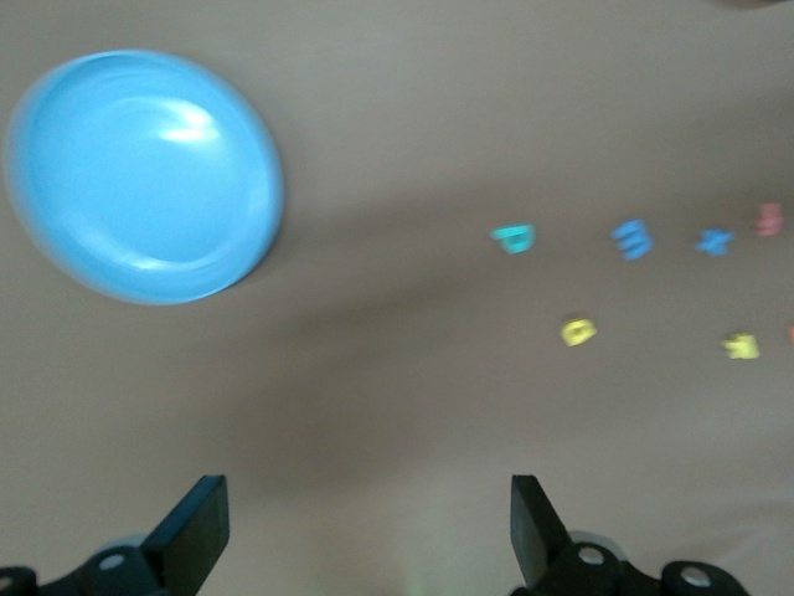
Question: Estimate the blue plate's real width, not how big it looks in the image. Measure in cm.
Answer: 22.2 centimeters.

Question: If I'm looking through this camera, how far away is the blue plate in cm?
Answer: 40.0 centimeters.

